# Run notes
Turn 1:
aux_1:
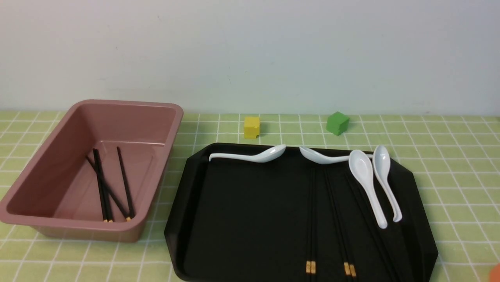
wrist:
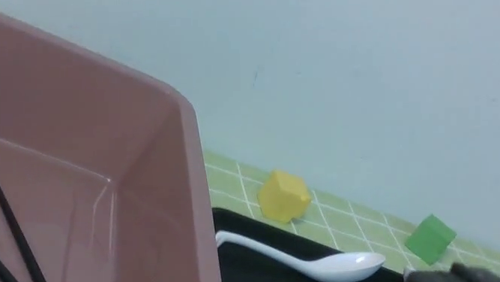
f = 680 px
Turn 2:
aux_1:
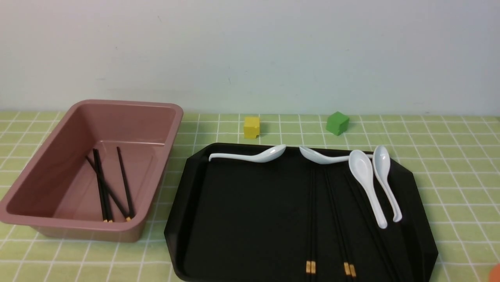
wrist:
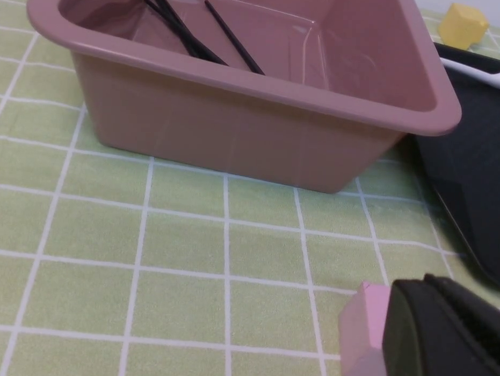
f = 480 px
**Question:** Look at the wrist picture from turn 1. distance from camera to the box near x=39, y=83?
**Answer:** 0.497 m

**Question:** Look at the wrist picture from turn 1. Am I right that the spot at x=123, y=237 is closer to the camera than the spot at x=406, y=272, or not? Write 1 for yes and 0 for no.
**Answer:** 1

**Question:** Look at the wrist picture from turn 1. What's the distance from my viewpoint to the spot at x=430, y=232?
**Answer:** 0.745 m

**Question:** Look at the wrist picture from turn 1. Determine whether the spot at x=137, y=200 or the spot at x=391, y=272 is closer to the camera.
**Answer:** The spot at x=137, y=200

